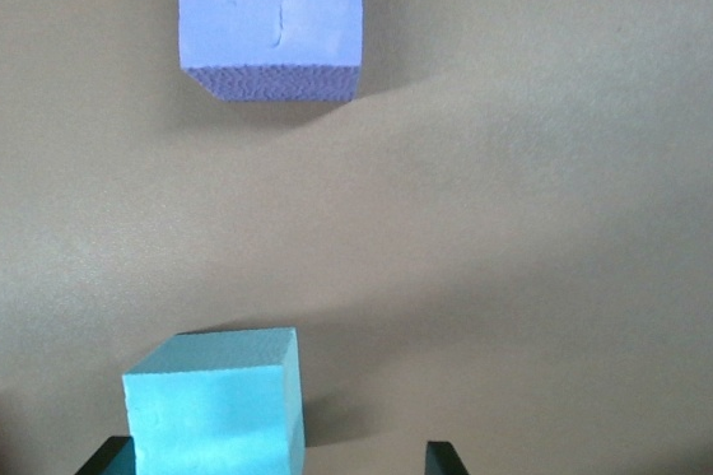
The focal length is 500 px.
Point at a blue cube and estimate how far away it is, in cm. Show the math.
Position in the image: (264, 32)
Opposite edges: (180, 34), (362, 34)
Apparent span = 362 - 180 = 182 px
Physical span ≈ 5.8 cm
Depth = focal length × physical span / apparent span = 500 × 5.8 / 182 = 15.9 cm
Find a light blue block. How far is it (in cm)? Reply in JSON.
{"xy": [213, 397], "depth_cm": 17.5}
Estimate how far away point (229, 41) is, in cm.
15.5
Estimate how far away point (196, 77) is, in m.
0.170
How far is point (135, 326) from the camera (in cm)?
23.3
